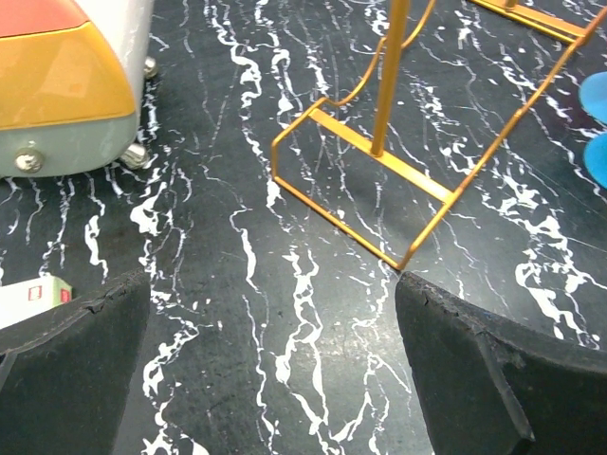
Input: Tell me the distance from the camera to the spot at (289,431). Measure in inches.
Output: 12.0 in
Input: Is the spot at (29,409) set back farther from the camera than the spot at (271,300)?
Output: nope
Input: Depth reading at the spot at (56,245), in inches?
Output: 14.8 in
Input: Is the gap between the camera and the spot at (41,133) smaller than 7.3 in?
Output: nope
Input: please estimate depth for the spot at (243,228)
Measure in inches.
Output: 14.9 in
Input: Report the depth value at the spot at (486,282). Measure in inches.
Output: 13.8 in
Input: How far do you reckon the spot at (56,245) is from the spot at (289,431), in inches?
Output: 10.8 in
